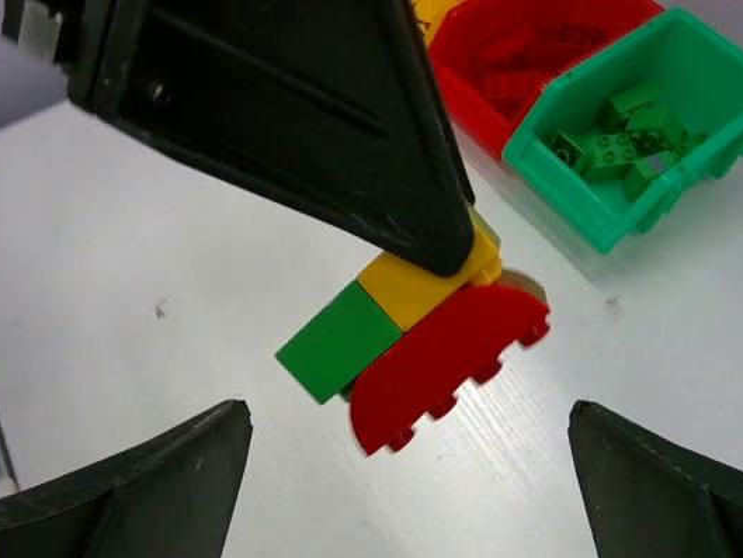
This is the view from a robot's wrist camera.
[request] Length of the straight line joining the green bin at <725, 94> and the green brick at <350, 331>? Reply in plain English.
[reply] Approximately 0.437 meters.
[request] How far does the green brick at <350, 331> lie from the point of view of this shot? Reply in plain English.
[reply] Roughly 0.144 meters from the viewpoint.
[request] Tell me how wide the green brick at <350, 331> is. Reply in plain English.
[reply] Around 0.019 meters, I'd say.
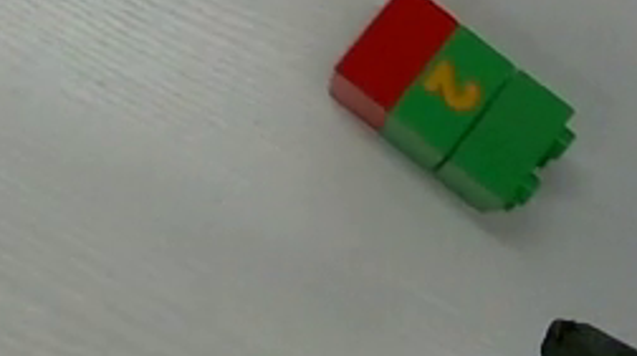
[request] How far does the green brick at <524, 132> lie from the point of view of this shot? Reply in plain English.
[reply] Roughly 0.262 meters from the viewpoint.
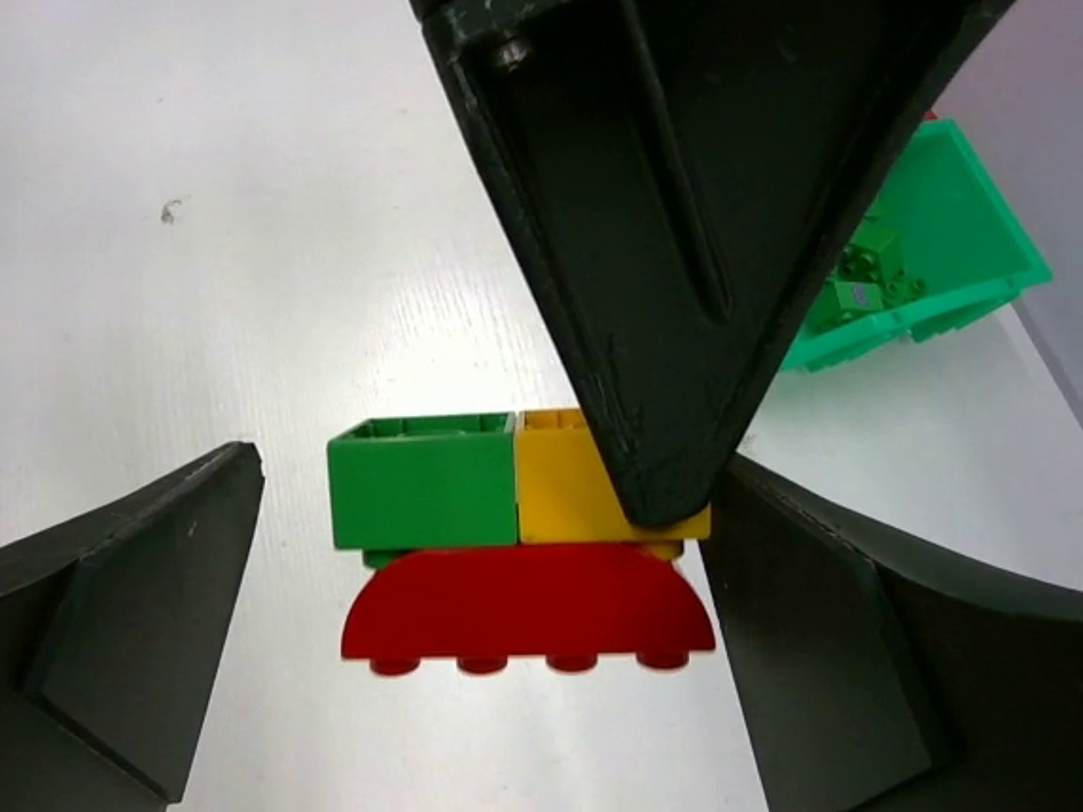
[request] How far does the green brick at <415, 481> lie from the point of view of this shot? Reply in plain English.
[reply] Roughly 0.127 meters from the viewpoint.
